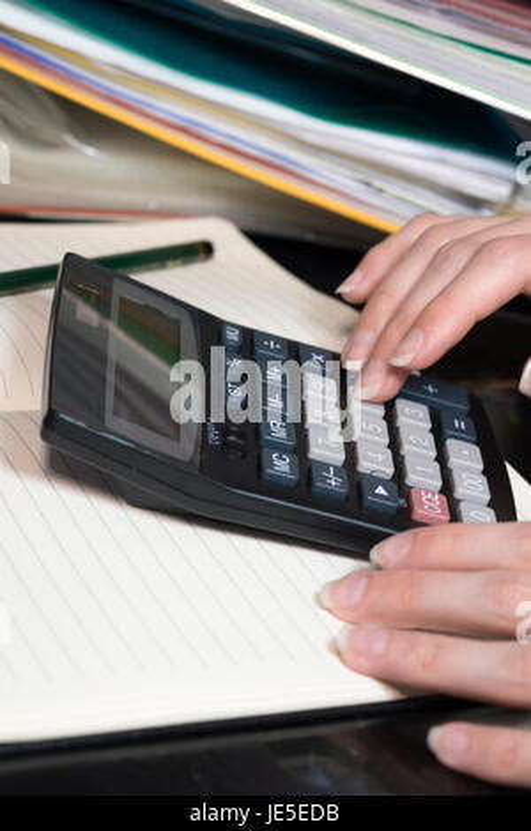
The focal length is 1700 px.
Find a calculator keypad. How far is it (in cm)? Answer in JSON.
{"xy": [374, 448], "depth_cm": 53.2}
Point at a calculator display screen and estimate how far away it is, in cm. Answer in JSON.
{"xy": [147, 370], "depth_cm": 51.8}
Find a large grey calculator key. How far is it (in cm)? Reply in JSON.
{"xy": [436, 393], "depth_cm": 57.5}
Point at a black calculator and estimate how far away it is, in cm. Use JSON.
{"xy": [266, 449], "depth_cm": 51.1}
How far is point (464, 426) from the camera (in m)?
0.560
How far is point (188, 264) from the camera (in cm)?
67.9
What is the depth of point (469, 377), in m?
0.641
